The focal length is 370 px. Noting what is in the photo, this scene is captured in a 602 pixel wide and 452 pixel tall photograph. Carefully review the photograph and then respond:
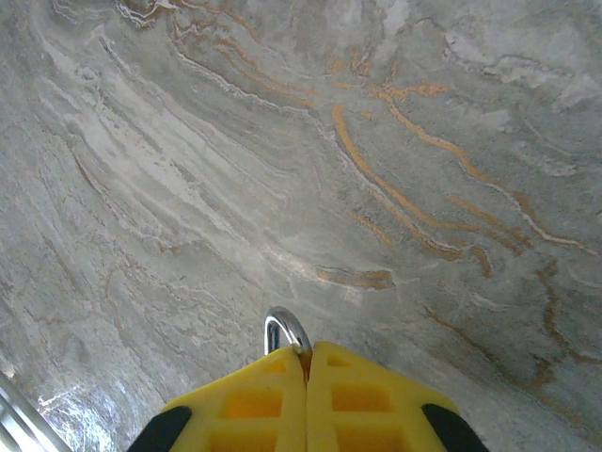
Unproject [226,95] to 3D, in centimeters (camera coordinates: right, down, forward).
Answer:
(-2.5, -4.4, 12.2)

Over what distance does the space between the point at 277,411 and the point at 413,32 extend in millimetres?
92

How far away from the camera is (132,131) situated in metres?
0.149

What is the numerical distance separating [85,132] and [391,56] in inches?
5.52

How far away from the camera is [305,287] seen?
120 mm

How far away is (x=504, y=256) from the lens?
89mm

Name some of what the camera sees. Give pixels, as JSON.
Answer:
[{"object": "padlock", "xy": [287, 330]}]

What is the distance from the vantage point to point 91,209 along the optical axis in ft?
0.565

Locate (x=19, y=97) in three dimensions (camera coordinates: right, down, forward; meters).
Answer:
(-0.146, -0.066, 0.187)

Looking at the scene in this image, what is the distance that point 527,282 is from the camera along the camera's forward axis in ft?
0.286

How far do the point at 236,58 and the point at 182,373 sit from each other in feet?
0.423

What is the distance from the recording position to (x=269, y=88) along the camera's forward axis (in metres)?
0.113

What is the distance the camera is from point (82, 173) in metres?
0.171

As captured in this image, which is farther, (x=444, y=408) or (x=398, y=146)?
(x=398, y=146)

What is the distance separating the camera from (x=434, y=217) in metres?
0.096

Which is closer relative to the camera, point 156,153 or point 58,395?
point 156,153

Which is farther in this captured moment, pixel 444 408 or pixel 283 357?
pixel 283 357
